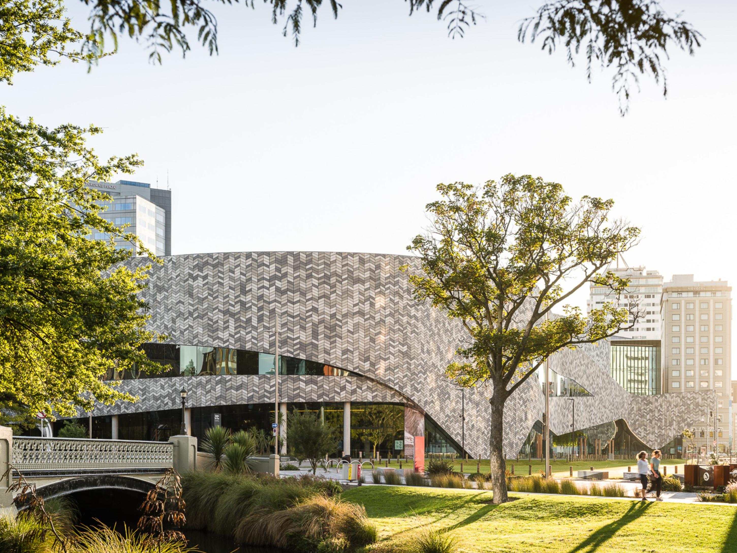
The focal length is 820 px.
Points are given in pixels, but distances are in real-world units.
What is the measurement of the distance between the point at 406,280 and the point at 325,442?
2928 centimetres

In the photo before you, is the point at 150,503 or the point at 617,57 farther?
the point at 150,503

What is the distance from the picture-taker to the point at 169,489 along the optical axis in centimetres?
1043

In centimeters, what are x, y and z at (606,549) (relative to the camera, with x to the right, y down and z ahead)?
(545, 624, 1860)

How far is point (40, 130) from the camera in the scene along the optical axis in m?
15.8

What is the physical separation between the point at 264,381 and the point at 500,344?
4435 centimetres

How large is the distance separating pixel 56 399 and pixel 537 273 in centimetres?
1583

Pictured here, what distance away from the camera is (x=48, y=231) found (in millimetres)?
14922

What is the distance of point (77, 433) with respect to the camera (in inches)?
2444

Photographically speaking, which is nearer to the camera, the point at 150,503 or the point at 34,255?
the point at 150,503

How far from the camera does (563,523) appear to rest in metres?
22.3

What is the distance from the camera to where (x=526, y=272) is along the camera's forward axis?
2671 cm

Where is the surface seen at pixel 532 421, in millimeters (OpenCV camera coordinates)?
(15092, 13387, 75184)

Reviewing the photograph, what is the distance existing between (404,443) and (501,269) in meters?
44.5

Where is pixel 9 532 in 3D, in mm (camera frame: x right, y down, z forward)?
(-7196, 5117, 16316)

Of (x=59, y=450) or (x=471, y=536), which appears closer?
(x=471, y=536)

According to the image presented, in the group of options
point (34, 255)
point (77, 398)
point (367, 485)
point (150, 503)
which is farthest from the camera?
point (367, 485)

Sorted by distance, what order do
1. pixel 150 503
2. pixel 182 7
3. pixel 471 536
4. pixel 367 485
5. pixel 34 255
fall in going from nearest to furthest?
pixel 182 7 → pixel 150 503 → pixel 34 255 → pixel 471 536 → pixel 367 485

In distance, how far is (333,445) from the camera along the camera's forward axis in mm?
41329

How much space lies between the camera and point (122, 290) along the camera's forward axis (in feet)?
51.5

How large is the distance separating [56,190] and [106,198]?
164 centimetres

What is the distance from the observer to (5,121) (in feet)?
49.3

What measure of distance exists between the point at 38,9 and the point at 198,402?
57688 millimetres
